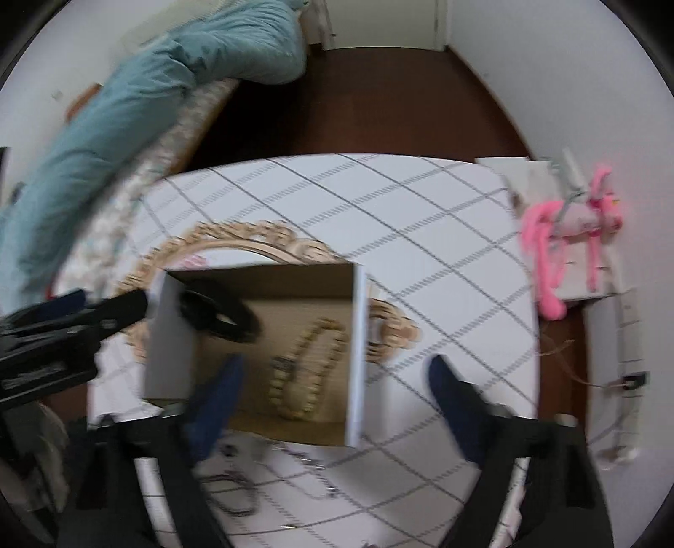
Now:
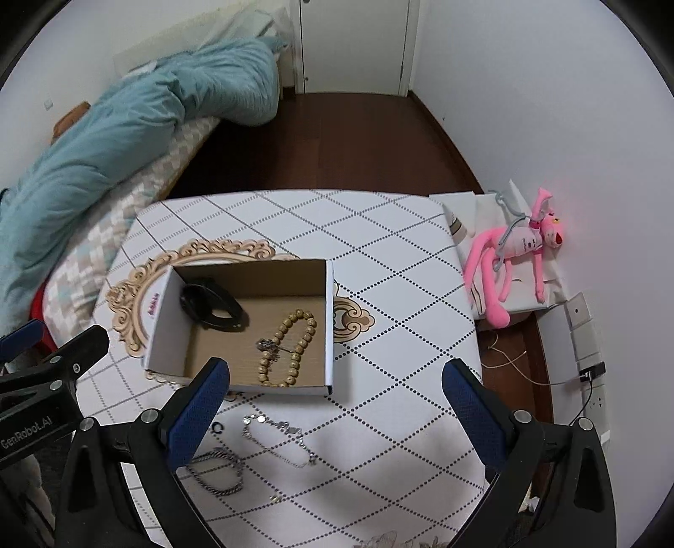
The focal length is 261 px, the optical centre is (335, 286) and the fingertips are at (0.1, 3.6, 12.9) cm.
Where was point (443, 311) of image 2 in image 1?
[505, 323]
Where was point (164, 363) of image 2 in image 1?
[165, 385]
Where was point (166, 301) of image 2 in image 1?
[162, 311]
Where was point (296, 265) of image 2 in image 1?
[317, 270]
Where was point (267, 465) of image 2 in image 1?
[282, 493]
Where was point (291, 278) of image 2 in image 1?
[314, 280]
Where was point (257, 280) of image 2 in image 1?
[268, 284]
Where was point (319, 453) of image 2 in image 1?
[340, 487]
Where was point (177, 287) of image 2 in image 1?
[175, 293]
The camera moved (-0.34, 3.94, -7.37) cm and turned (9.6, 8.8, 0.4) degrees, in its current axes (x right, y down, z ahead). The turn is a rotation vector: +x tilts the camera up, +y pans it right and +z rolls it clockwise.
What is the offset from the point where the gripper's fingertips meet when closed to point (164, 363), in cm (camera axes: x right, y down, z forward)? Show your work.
Match in image 1: (165, 385)
Lens distortion: too large to triangulate
Depth by eye ≈ 21.7 cm
Right of the camera ≈ -17.5 cm
Down from the camera ≈ 7.9 cm
From the fingertips = (right, down, depth) - fingertips = (-17.5, 7.9, 21.7) - (0.1, 3.6, 12.9) = (-17.6, 4.3, 8.8) cm
Between the fingers? no
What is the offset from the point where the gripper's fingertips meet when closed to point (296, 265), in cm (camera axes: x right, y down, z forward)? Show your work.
Match in image 1: (317, 270)
Lens distortion: small
Without the rotation = (317, 270) rotated by (-9.6, -8.8, -0.4) degrees = (276, 314)
Parallax in y = 314 - 265 = 49 px
Pixels from centre = 314 - 286 = 28 px
Depth = (focal length · move down - pixels from centre · move ahead) / parallax = (261 · 3.94 - 28 · (-7.37)) / 49 = (1028.34 - (-206.36)) / 49 = 1234.7 / 49 = 25.2 cm
Right of the camera = (x - centre x) · depth / focal length = (296 - 335) · 25.2 / 261 = -3.8 cm
Down from the camera = (y - centre y) · depth / focal length = (265 - 286) · 25.2 / 261 = -2.0 cm
From the fingertips = (right, down, depth) - fingertips = (-3.8, -2.0, 25.2) - (0.1, 3.6, 12.9) = (-3.9, -5.6, 12.3) cm
Between the fingers? no
